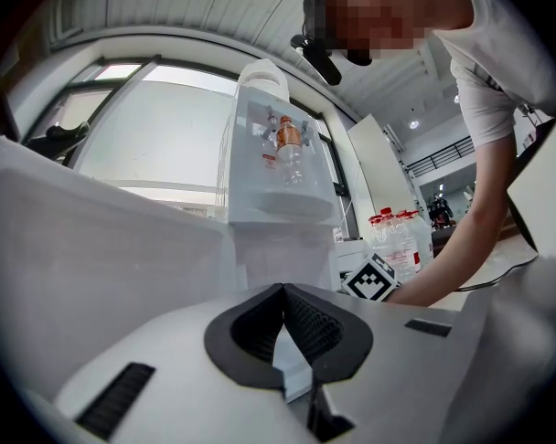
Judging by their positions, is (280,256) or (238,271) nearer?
(238,271)

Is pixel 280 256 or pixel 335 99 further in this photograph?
pixel 335 99

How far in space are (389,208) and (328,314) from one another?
0.83 meters

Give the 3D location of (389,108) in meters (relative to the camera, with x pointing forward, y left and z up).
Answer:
(1.834, -2.302, 2.337)

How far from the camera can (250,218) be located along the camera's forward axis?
0.720ft

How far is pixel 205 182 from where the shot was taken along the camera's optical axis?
2.728 ft

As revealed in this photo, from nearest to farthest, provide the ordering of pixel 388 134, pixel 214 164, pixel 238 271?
pixel 238 271 → pixel 214 164 → pixel 388 134

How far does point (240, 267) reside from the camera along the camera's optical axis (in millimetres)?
220

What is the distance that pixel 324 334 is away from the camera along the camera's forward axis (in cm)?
6.4

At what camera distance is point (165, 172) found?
70.3 cm

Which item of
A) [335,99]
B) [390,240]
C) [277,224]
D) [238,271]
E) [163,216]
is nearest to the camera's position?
[163,216]

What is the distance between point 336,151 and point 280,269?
2.00m

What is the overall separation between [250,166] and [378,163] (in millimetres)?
1613

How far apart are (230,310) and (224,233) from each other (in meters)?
0.14

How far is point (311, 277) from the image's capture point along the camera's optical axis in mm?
302

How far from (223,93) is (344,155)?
1.65 meters

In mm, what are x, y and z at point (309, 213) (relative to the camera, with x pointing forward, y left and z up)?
(275, -64, 18)

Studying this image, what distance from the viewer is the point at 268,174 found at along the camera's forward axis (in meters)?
0.29

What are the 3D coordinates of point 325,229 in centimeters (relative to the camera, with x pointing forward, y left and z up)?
(34.2, -12.1, -2.0)

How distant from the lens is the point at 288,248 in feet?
0.92

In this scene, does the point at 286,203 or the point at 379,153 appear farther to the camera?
the point at 379,153

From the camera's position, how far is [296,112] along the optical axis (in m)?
0.39

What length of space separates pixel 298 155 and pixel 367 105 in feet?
10.63
